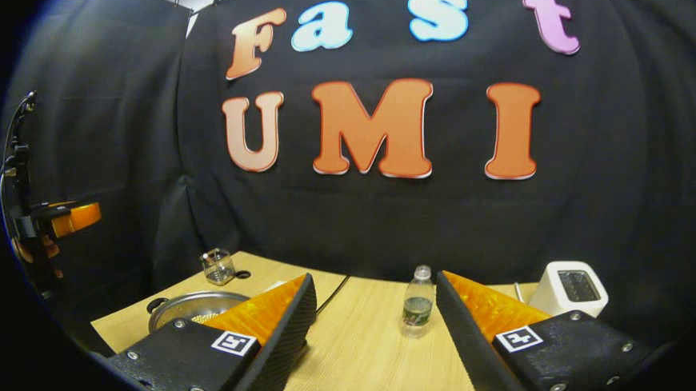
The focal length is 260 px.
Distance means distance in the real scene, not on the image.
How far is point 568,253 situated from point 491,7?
835 millimetres

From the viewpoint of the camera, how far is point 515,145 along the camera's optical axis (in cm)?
51.9

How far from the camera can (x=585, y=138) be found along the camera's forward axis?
0.449 metres

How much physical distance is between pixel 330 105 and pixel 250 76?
0.327 meters

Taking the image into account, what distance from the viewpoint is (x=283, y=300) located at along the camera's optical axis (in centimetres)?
12.3

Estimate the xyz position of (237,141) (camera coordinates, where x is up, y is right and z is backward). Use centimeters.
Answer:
(19.3, -37.6, -78.5)

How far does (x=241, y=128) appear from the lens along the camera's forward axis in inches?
30.14

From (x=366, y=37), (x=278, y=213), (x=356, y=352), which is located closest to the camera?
(x=356, y=352)

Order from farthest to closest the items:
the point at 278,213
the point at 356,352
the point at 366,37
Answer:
the point at 278,213 > the point at 366,37 > the point at 356,352

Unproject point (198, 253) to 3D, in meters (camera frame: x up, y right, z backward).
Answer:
(-0.337, -0.720, -1.060)

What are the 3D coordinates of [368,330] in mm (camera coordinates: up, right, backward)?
(-326, 35, -471)

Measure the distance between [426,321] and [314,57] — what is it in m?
0.790

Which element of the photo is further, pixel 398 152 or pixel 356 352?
pixel 398 152

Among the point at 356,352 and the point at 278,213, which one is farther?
the point at 278,213

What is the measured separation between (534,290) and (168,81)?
1500 millimetres

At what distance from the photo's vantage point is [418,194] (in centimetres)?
64.0

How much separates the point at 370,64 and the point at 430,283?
0.599 metres

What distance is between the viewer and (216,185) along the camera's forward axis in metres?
0.875

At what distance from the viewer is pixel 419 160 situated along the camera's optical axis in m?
0.613

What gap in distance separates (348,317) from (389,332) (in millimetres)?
102

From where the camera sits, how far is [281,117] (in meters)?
0.706

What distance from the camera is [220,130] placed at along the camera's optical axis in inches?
31.61
